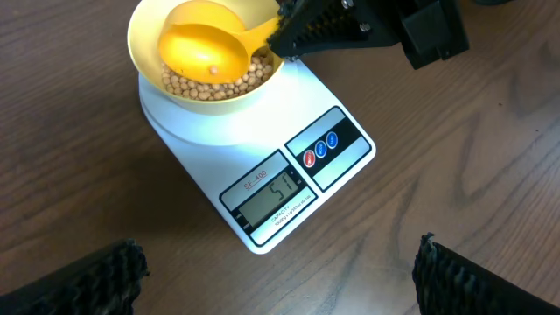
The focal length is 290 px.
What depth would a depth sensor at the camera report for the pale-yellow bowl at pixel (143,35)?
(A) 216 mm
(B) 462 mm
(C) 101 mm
A
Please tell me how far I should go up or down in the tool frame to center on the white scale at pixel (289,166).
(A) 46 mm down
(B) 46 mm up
A
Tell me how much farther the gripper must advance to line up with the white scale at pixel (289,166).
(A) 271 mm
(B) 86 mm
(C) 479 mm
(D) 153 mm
D
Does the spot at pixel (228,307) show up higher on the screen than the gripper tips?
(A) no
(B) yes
A
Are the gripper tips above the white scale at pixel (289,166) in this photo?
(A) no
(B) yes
A
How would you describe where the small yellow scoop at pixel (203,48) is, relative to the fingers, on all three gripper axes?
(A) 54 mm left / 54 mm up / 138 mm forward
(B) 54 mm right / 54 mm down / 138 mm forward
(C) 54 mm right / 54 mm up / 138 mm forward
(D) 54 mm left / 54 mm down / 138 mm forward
A
